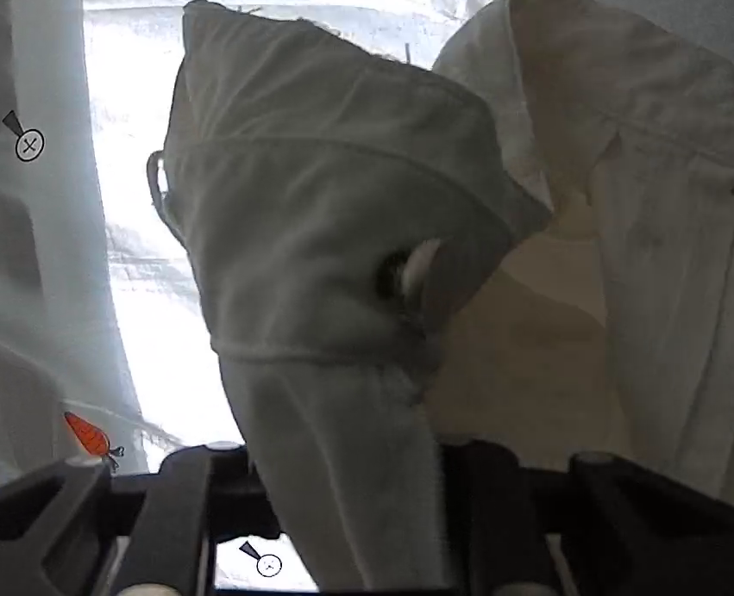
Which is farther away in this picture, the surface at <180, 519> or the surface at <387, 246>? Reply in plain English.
Probably the surface at <387, 246>.
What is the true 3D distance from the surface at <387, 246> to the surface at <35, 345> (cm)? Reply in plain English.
Around 54.0 centimeters.
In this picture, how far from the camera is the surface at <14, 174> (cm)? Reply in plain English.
About 48.8 centimeters.
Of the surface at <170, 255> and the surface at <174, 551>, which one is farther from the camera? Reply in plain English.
I think the surface at <170, 255>.
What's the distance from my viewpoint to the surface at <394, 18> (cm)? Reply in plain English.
It's roughly 49.2 centimeters from the lens.
